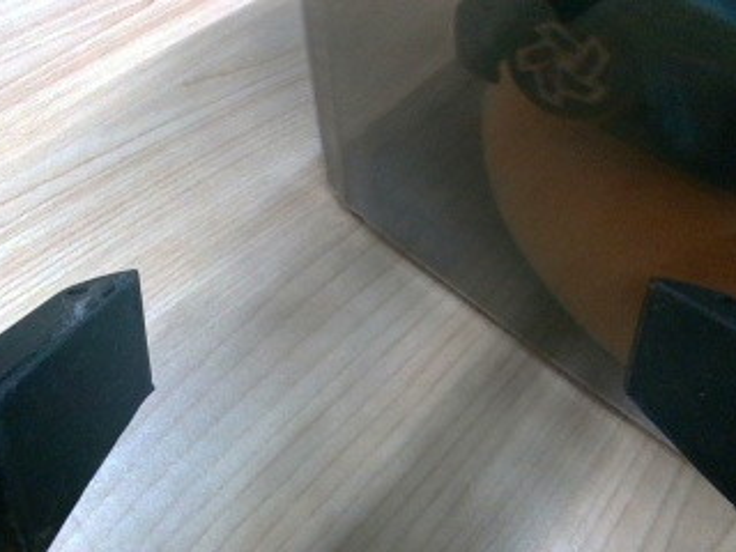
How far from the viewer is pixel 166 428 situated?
0.446ft

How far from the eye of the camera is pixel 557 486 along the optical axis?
13.7 cm

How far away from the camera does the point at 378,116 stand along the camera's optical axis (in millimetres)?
119

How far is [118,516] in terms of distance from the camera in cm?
12.4

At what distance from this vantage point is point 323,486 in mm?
132

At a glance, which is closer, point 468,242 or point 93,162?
point 468,242

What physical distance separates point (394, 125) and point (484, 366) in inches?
3.04

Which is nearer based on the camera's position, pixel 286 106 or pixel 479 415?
pixel 479 415

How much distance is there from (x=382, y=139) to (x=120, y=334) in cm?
7.7

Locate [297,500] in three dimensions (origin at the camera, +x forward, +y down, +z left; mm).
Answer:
(130, 59, 19)

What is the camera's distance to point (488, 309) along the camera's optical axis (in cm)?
15.6

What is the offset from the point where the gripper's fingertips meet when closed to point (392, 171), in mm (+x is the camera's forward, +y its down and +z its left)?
(21, -36, -3)

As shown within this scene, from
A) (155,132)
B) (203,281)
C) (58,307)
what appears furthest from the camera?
(155,132)

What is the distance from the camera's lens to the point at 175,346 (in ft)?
0.48

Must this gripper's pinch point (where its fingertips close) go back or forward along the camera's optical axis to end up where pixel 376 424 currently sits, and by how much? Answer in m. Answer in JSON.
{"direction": "forward", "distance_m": 0.027}

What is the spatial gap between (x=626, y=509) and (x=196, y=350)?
127 mm

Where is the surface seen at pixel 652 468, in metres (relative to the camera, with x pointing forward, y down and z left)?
(0.142, 0.053, -0.078)

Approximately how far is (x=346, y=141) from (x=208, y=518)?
0.355ft

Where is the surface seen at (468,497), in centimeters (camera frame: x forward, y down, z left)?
(13.4, 5.9, -2.6)

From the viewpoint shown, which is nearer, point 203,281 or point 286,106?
point 203,281

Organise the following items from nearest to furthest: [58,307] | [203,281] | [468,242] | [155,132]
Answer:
[58,307] → [468,242] → [203,281] → [155,132]

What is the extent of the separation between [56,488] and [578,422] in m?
0.13

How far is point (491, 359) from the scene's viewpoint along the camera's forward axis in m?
0.15

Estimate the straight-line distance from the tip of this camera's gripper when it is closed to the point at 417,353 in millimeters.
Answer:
43

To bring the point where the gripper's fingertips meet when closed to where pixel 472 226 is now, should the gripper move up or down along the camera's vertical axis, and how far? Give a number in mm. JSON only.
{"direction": "up", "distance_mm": 20}

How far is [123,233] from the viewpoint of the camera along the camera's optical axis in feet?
0.54

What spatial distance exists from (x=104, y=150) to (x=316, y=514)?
0.15 metres
